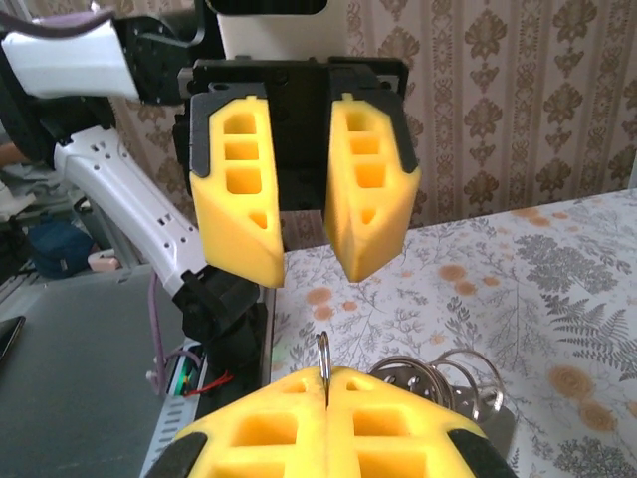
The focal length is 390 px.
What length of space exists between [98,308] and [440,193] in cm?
65.8

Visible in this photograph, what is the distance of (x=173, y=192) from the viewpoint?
2.359 feet

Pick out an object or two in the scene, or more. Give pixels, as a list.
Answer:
- thin keyring [323,355]

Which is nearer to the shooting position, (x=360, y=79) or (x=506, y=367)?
(x=360, y=79)

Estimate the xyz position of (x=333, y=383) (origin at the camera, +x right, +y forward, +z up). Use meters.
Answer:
(0.003, 0.080, -0.030)

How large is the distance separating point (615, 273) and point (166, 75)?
1.914 ft

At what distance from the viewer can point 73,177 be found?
401 millimetres

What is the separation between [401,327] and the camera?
0.504 m

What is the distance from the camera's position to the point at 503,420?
14.59 inches

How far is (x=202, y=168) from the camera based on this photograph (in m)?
0.115

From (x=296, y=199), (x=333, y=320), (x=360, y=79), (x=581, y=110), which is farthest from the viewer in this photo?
(x=581, y=110)

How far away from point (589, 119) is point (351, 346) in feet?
1.990

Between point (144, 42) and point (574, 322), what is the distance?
0.520m

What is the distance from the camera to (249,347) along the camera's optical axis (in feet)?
1.537

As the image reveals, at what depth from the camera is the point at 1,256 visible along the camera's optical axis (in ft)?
3.763

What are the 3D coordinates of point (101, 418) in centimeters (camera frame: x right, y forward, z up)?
(-26.6, 46.4, -21.7)

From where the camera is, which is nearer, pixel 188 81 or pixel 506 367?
pixel 188 81

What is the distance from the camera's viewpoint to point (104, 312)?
0.654 metres
